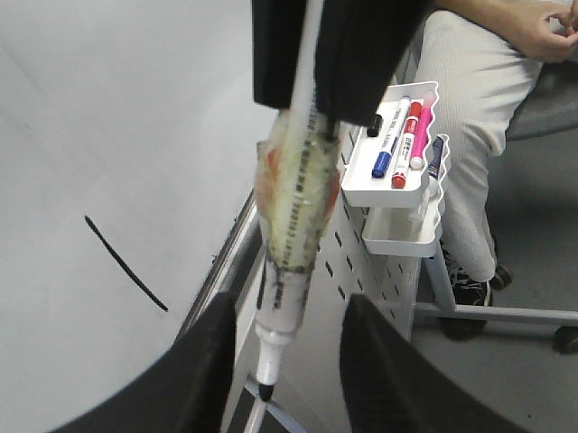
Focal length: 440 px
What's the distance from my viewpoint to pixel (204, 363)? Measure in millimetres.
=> 79
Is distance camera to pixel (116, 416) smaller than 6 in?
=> yes
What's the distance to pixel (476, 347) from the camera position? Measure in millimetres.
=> 1031
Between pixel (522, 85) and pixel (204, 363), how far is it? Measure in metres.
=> 0.830
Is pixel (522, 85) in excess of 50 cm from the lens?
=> yes
